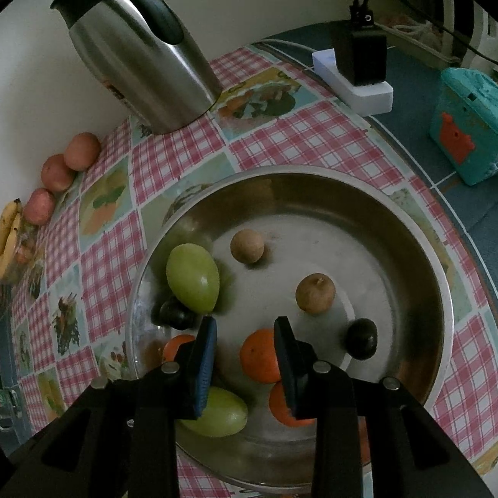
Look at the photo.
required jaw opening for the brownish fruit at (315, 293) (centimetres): 2.4
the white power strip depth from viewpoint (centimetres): 16.0
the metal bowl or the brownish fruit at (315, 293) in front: brownish fruit
